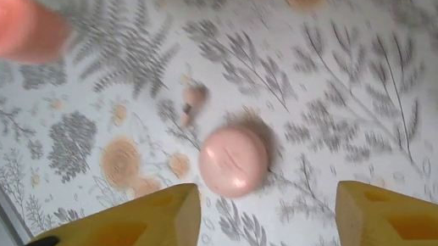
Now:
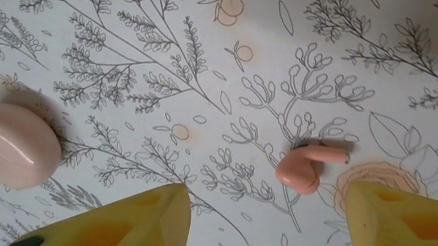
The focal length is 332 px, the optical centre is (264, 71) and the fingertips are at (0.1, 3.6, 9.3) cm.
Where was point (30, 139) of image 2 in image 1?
[259, 156]
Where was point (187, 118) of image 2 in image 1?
[388, 173]
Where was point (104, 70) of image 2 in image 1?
[334, 121]
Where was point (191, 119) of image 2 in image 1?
[391, 174]
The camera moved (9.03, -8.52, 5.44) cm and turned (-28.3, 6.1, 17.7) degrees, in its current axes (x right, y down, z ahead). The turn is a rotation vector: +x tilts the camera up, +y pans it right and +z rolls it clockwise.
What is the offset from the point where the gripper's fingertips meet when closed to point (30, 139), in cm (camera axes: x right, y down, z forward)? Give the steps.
Same point in image 1: (259, 156)
Lens distortion: small
Without the rotation = (259, 156) rotated by (28.3, -6.1, -17.7) degrees = (224, -6)
Shift in x = 224 - 30 = 194 px
Pixels from centre = 224 - 264 = -40 px
Depth = (focal length * move right - pixels from centre * move ahead) / shift = (332 * 9.03 - (-40) * 5.44) / 194 = (2997.96 - (-217.6)) / 194 = 3215.56 / 194 = 16.6 cm
Right of the camera: about -11.9 cm
Down from the camera: about 3.5 cm
From the fingertips = (right, down, depth) - fingertips = (-11.9, 3.5, 16.6) - (0.1, 3.6, 9.3) = (-12.0, -0.1, 7.3) cm
Between the fingers? no
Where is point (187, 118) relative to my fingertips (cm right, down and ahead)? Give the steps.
Same point in image 1: (388, 173)
Lens distortion: small
Without the rotation = (388, 173) rotated by (28.3, -6.1, -17.7) degrees = (348, -29)
Shift in x = 348 - 187 = 161 px
Pixels from centre = 348 - 264 = 84 px
Depth = (focal length * move right - pixels from centre * move ahead) / shift = (332 * 9.03 - 84 * 5.44) / 161 = (2997.96 - 456.96) / 161 = 2541 / 161 = 15.8 cm
Right of the camera = (x - centre x) * depth / focal length = (187 - 264) * 15.8 / 332 = -3.7 cm
Down from the camera = (y - centre y) * depth / focal length = (118 - 71) * 15.8 / 332 = 2.2 cm
From the fingertips = (right, down, depth) - fingertips = (-3.7, 2.2, 15.8) - (0.1, 3.6, 9.3) = (-3.8, -1.4, 6.5) cm
Between the fingers? no
